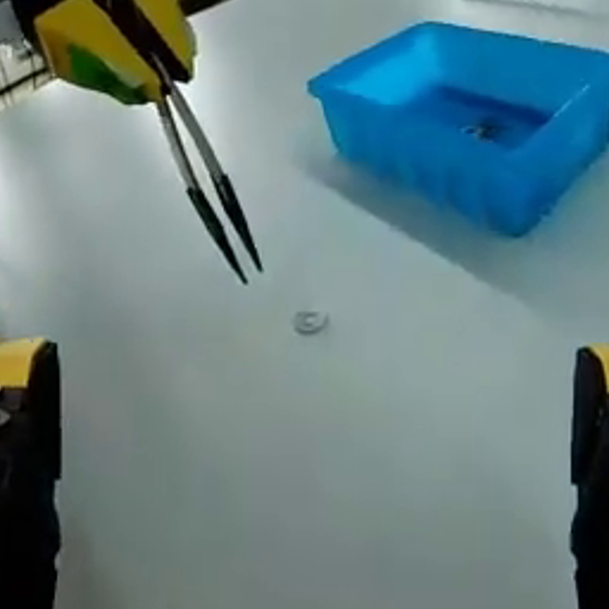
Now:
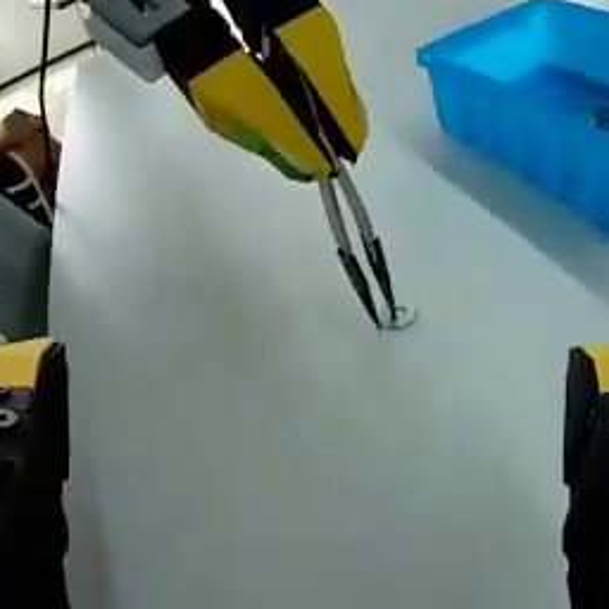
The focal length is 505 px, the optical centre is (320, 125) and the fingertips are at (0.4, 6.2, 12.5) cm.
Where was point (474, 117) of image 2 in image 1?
[366, 139]
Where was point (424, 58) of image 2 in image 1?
[315, 88]
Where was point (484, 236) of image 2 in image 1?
[383, 246]
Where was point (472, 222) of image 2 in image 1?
[371, 235]
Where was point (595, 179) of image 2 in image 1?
[480, 185]
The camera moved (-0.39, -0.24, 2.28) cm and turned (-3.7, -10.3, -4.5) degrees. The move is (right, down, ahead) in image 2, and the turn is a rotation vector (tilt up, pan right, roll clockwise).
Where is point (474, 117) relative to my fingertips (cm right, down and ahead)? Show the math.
Match in image 1: (366, 139)
Lens distortion: too large to triangulate
Estimated depth ≈ 26.9 cm
Right of the camera ≈ 8.5 cm
Down from the camera ≈ -0.4 cm
Offset = (right, down, depth) - fingertips = (8.5, -0.4, 26.9) - (0.4, 6.2, 12.5) = (8.1, -6.6, 14.4) cm
Would the fingertips close on that exact spot? no
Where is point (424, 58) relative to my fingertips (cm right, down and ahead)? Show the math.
Match in image 1: (315, 88)
Lens distortion: too large to triangulate
Estimated depth ≈ 28.7 cm
Right of the camera = (x - centre x) * depth / focal length = (424 - 320) * 28.7 / 505 = 5.9 cm
Down from the camera = (y - centre y) * depth / focal length = (58 - 125) * 28.7 / 505 = -3.8 cm
Offset = (right, down, depth) - fingertips = (5.9, -3.8, 28.7) - (0.4, 6.2, 12.5) = (5.5, -10.0, 16.2) cm
Would the fingertips close on that exact spot? no
